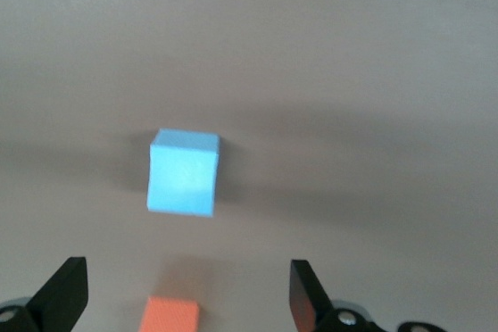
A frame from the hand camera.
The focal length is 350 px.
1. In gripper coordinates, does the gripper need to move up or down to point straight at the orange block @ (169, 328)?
down
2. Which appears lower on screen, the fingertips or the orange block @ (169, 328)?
the orange block @ (169, 328)
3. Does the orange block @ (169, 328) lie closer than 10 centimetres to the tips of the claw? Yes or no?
no
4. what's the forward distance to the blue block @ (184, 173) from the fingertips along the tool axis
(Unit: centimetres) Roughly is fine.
14 centimetres
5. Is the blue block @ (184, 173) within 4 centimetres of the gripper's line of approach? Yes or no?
yes
